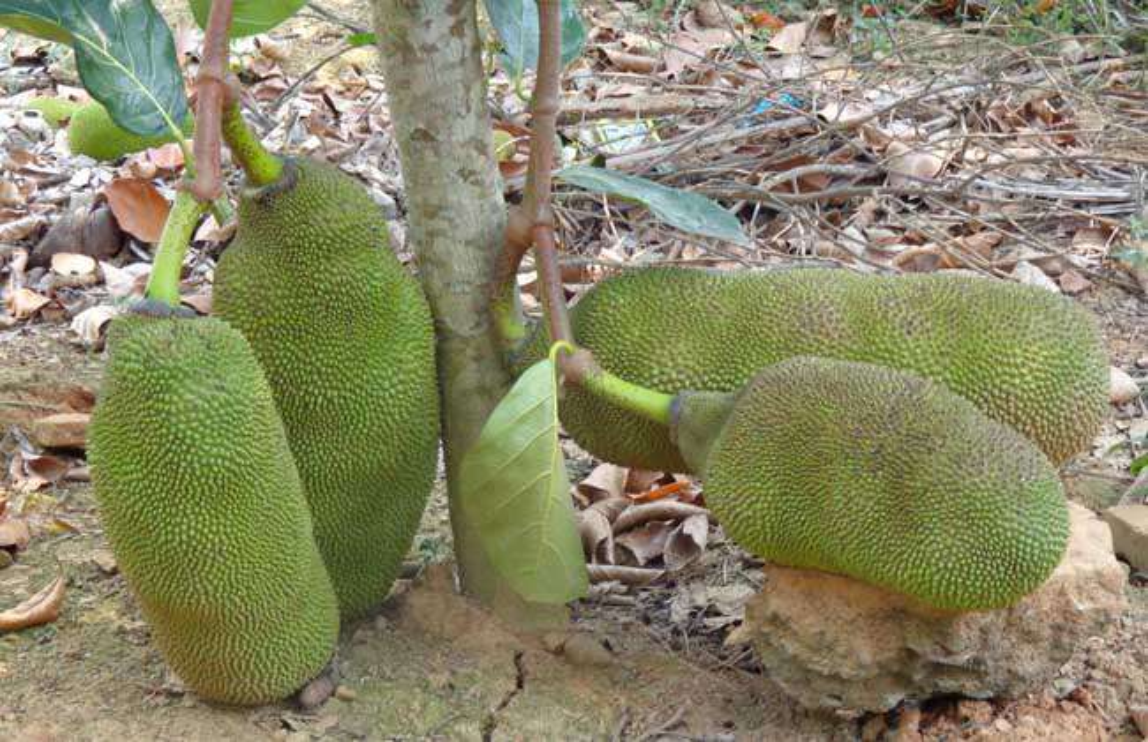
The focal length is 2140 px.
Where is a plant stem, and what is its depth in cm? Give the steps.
Location: (173, 248)
Edges: (159, 301), (189, 191)
Size in the image = sqrt((189 - 159)**2 + (301 - 191)**2) = 114 px
Real size ~ 8.1 cm
Depth = focal length * real size / size in the image = 2140 * 8.1 / 114 = 152.1 cm
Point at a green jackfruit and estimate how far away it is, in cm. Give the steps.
Location: (834, 320)
Edges: (532, 341), (1104, 357)
Size in the image = sqrt((1104 - 532)**2 + (357 - 341)**2) = 572 px
Real size ~ 44.2 cm
Depth = focal length * real size / size in the image = 2140 * 44.2 / 572 = 165.4 cm
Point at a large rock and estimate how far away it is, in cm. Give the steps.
Location: (926, 642)
Edges: (760, 656), (1124, 606)
Size in the image = sqrt((1124 - 760)**2 + (656 - 606)**2) = 367 px
Real size ~ 27.3 cm
Depth = focal length * real size / size in the image = 2140 * 27.3 / 367 = 159.2 cm
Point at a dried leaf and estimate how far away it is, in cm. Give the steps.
Location: (656, 514)
Edges: (615, 522), (703, 507)
Size in the image = sqrt((703 - 615)**2 + (522 - 507)**2) = 89 px
Real size ~ 8.6 cm
Depth = focal length * real size / size in the image = 2140 * 8.6 / 89 = 206.8 cm
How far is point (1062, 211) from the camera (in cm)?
256.0
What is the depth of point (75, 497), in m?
2.040
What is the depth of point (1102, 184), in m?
2.636
